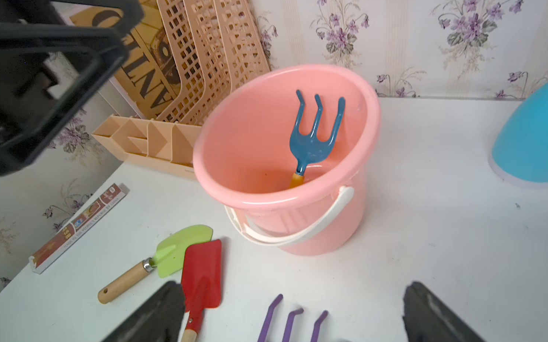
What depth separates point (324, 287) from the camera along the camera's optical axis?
0.338m

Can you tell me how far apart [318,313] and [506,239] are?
0.251m

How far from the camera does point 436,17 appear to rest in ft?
1.394

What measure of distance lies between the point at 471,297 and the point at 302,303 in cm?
19.7

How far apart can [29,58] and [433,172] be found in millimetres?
462

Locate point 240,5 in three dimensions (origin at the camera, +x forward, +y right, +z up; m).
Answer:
(0.514, -0.071, 0.331)

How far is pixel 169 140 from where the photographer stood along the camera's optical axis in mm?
598

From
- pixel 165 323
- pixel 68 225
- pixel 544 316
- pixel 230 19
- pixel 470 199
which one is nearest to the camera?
pixel 165 323

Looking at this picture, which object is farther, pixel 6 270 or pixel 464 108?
pixel 6 270

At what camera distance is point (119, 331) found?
0.256 ft

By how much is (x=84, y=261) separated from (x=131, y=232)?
0.092 metres

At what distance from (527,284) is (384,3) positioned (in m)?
0.461

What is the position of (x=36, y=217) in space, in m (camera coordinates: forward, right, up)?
(0.587, -0.518, -0.092)

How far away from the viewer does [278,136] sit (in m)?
0.403

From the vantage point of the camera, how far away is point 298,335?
0.316 metres

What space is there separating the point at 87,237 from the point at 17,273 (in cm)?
18.2

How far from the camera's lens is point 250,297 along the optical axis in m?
0.361

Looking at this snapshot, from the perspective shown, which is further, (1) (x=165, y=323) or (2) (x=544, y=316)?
(2) (x=544, y=316)

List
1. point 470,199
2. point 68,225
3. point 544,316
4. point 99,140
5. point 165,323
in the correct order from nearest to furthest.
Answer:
1. point 165,323
2. point 544,316
3. point 470,199
4. point 68,225
5. point 99,140

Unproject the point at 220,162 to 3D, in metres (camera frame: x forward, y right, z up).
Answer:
(0.307, -0.064, 0.011)

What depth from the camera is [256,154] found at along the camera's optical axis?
0.384 m

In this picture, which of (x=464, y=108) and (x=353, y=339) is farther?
(x=464, y=108)

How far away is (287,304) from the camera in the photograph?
13.41 inches
